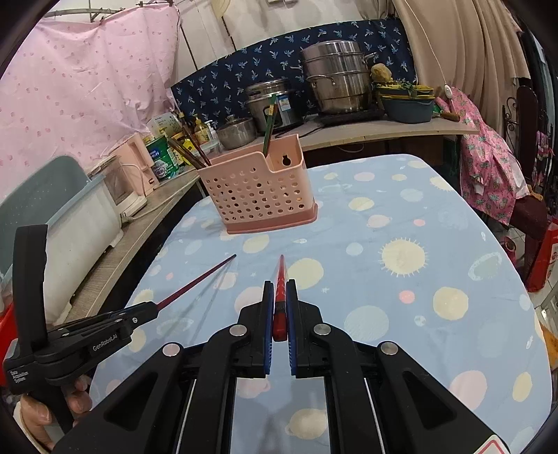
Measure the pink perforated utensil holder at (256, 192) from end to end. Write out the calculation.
Physical size ≈ 16.2 cm
Edge pixels: (246, 146), (269, 230)
Size in the image = √((269 − 246)² + (230 − 146)²) = 87 px
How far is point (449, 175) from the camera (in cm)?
71.9
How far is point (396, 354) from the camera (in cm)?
6.0
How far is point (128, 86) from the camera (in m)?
0.71
